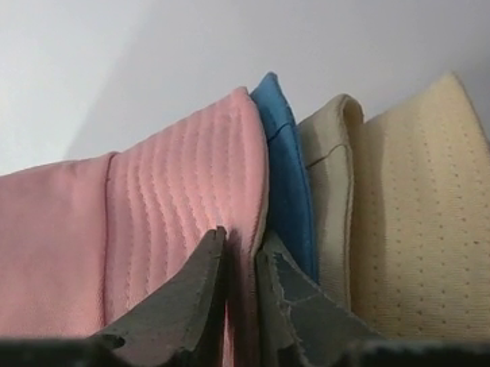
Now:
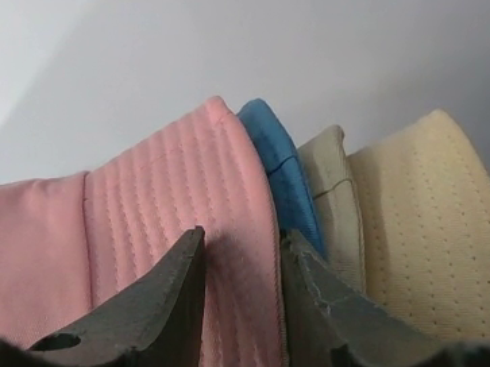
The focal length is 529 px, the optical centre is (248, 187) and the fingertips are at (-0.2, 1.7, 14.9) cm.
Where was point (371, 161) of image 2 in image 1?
[377, 132]
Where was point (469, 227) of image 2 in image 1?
[463, 200]
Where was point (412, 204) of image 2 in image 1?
[410, 176]
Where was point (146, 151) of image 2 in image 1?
[169, 136]
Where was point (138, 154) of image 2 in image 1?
[161, 138]
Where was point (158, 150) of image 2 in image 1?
[179, 134]
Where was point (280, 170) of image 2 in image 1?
[277, 137]
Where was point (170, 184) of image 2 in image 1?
[182, 164]
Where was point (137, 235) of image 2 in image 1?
[153, 214]
